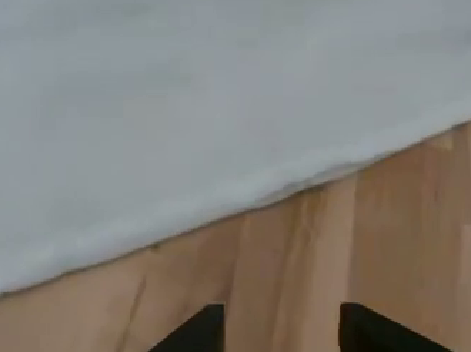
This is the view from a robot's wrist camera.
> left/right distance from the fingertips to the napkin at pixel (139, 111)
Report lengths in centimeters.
left 5 centimeters
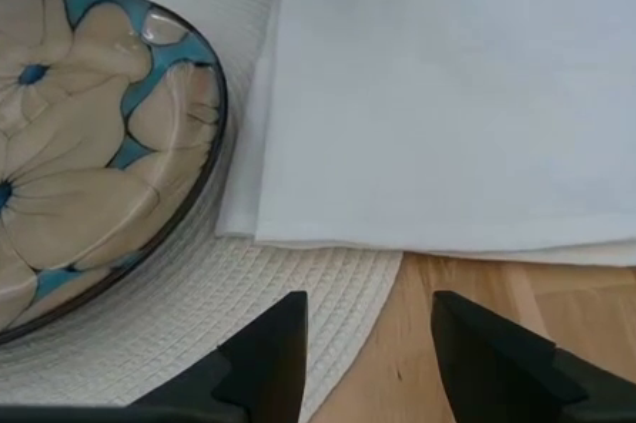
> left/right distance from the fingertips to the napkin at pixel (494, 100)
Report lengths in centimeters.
right 8 centimeters
